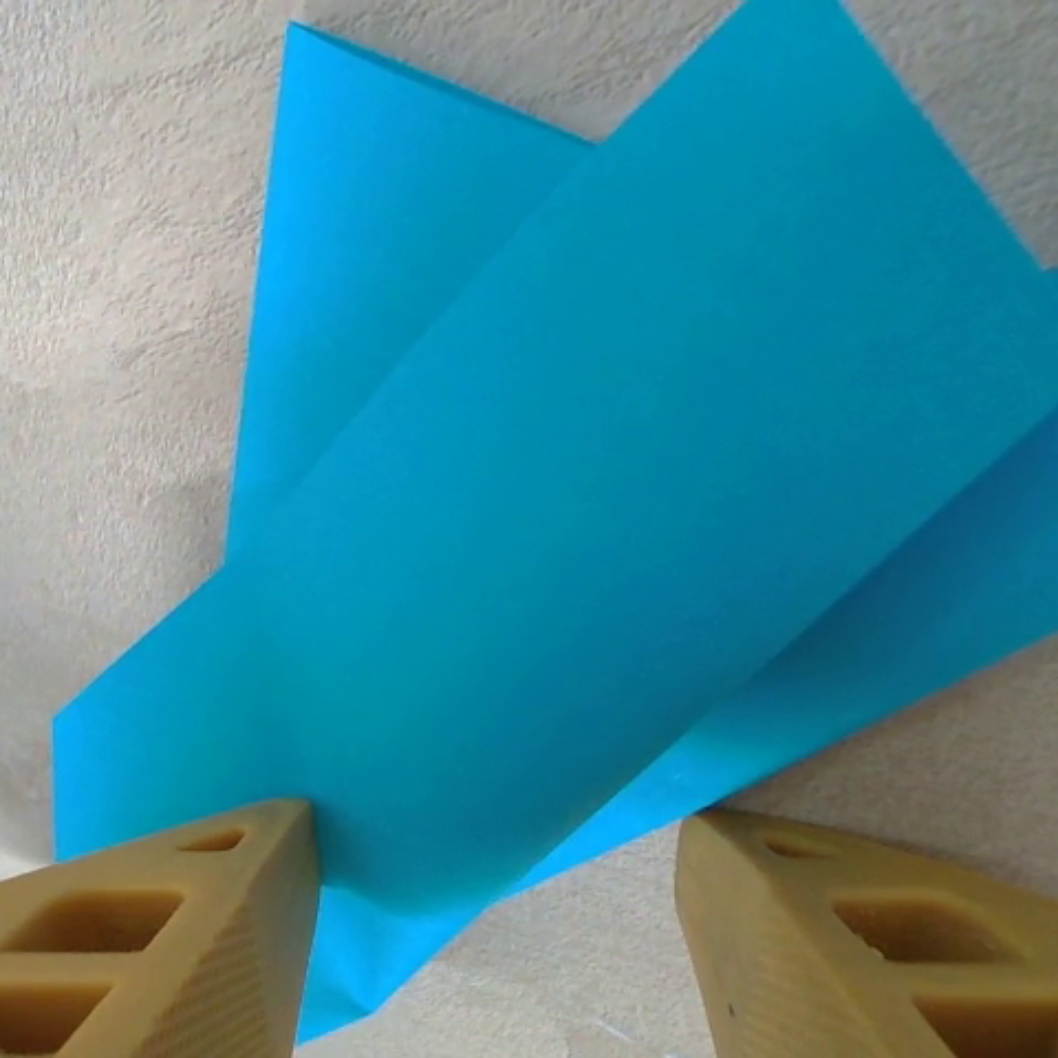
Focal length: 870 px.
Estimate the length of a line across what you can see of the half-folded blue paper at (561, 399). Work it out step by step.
Real size ~ 6.8 cm
Endpoints: (373, 53), (766, 775)
Size in the image = sqrt((766 - 373)**2 + (775 - 53)**2) = 822 px
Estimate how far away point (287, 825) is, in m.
0.083
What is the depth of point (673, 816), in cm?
8.4
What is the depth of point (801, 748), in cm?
7.4
